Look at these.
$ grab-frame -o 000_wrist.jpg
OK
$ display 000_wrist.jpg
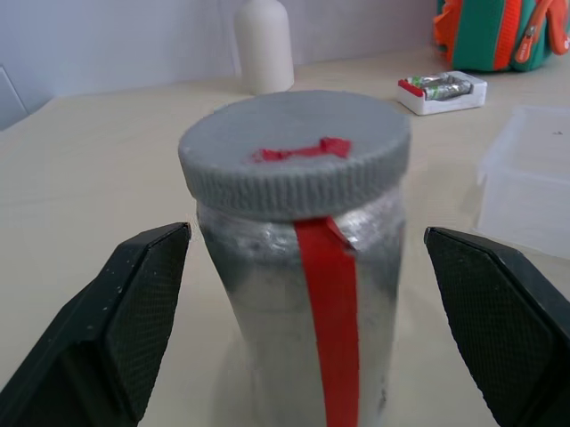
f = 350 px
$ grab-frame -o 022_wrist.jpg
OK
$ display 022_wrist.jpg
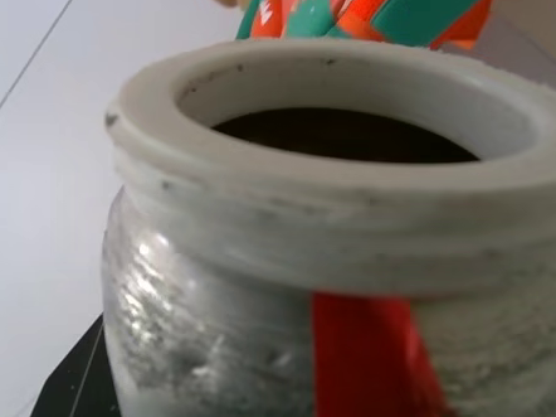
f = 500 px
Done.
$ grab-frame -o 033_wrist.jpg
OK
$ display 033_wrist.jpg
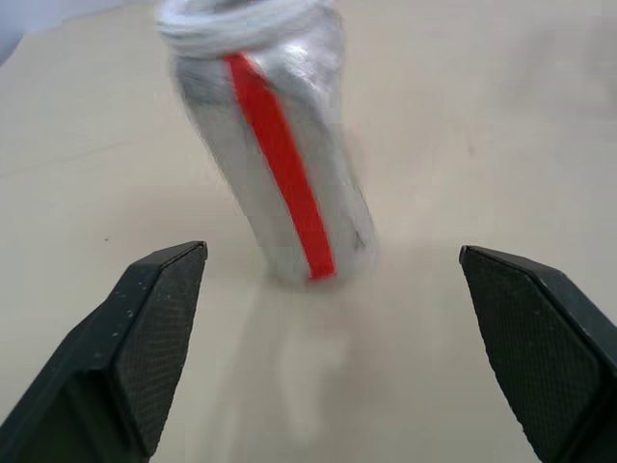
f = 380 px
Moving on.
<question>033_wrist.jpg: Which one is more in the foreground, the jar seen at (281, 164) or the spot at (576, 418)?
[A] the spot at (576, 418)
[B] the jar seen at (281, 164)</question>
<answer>[A] the spot at (576, 418)</answer>
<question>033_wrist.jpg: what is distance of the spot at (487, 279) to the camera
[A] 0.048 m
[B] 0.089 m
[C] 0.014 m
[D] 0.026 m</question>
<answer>[B] 0.089 m</answer>
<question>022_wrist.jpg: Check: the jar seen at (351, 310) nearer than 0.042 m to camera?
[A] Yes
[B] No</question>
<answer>[B] No</answer>
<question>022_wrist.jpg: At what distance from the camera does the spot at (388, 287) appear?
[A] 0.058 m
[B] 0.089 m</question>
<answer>[A] 0.058 m</answer>
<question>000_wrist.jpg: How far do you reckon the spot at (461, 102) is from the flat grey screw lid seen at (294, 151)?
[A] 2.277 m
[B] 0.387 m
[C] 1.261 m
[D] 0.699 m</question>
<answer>[B] 0.387 m</answer>
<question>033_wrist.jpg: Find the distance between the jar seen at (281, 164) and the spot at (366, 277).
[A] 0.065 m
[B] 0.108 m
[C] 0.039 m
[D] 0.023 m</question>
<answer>[A] 0.065 m</answer>
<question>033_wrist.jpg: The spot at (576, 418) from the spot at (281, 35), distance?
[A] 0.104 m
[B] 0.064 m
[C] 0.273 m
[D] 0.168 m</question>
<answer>[A] 0.104 m</answer>
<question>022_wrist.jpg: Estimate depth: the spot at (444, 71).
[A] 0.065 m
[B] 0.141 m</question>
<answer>[A] 0.065 m</answer>
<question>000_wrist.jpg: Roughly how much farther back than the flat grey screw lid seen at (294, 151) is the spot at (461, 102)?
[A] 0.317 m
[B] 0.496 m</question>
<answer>[A] 0.317 m</answer>
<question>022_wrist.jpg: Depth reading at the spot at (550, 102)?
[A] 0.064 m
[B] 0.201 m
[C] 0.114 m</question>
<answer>[A] 0.064 m</answer>
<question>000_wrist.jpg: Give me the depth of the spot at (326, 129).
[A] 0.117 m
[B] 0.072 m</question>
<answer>[B] 0.072 m</answer>
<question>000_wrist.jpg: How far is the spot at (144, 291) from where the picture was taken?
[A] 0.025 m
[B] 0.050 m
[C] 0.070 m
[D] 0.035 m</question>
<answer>[C] 0.070 m</answer>
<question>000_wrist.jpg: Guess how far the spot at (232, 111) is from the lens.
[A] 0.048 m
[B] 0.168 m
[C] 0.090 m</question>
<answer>[C] 0.090 m</answer>
